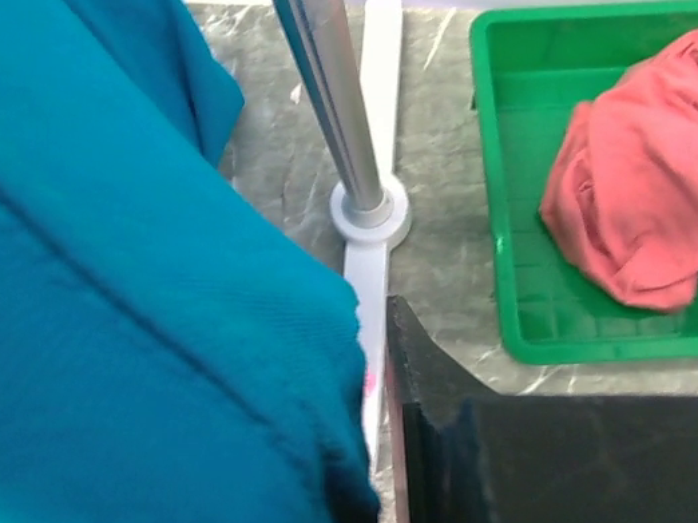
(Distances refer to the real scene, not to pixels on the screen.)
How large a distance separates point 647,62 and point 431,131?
171mm

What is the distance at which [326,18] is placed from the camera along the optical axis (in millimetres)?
173

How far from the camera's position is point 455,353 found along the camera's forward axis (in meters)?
0.363

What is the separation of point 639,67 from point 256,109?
300 millimetres

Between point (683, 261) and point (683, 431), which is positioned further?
point (683, 261)

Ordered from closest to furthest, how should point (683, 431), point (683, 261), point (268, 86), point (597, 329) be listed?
point (683, 431) → point (683, 261) → point (597, 329) → point (268, 86)

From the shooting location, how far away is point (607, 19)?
35.4 cm

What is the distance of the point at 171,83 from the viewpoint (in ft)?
1.015

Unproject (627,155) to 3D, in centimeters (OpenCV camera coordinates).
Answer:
(19.1, -7.2, 34.6)

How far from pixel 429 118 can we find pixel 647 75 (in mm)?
160

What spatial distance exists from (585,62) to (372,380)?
0.294 m

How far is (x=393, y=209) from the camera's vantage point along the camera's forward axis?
365 mm

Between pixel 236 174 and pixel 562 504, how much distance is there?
410mm

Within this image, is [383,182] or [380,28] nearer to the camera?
[383,182]

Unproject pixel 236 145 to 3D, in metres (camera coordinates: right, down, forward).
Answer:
(-0.090, -0.094, 0.426)

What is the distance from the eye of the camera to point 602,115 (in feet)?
1.201

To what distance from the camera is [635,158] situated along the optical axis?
343 mm

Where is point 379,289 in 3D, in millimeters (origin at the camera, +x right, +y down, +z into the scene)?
(21, 19, 360)

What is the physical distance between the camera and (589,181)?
1.166 ft

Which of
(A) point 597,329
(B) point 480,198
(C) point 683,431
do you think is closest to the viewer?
(C) point 683,431

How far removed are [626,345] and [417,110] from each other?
0.768 feet

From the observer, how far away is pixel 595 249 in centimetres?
34.9

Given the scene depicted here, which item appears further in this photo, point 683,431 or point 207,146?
point 207,146
